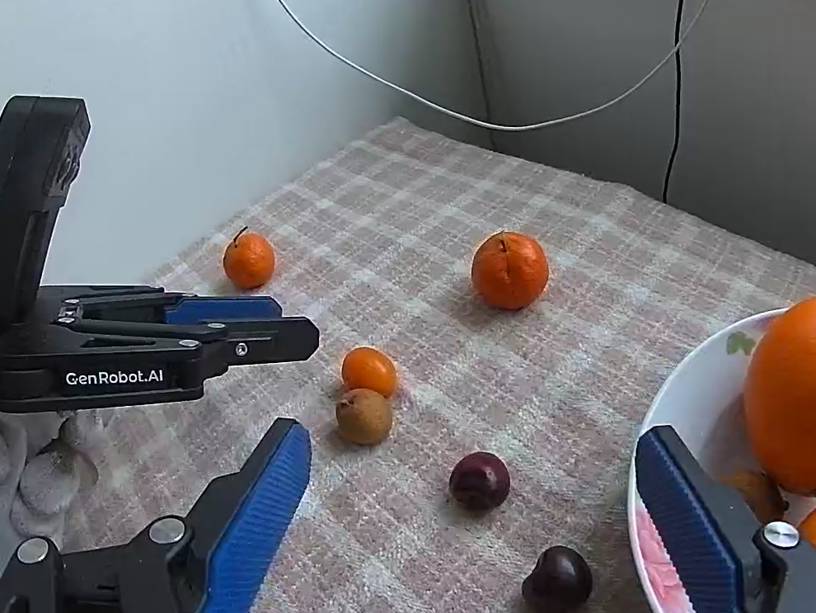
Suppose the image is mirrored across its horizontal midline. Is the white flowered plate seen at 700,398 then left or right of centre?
right
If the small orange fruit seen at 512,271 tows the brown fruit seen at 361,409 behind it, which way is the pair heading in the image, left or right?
right
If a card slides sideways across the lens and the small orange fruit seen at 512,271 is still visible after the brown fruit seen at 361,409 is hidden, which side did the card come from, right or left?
left
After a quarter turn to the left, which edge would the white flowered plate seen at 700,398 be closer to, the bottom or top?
top
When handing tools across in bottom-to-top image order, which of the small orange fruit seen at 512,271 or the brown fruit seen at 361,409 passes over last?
the small orange fruit
